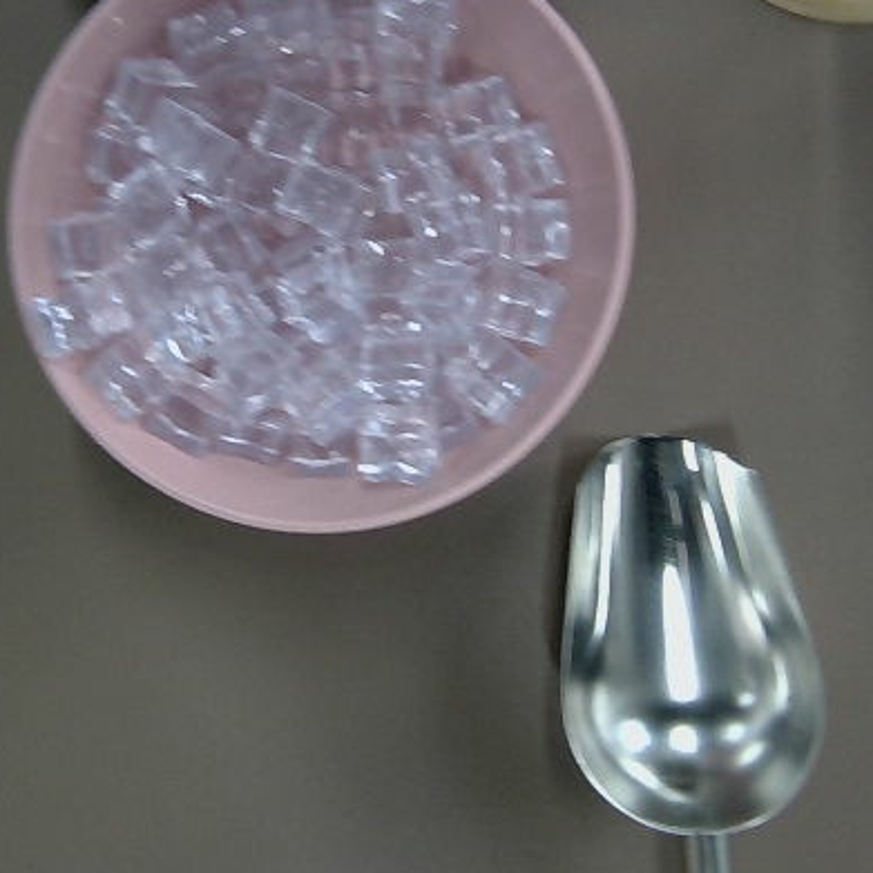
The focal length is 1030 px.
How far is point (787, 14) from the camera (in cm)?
41.3
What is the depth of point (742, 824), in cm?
38.6
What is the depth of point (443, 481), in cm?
34.3
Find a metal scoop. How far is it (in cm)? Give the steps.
Position in the image: (695, 697)
Edge pixels: (563, 655), (813, 655)
Apparent size = 813 - 563 = 250 px
Actual size ≈ 9.5 cm
Depth = focal length · actual size / apparent size = 1030 · 9.5 / 250 = 39.1 cm
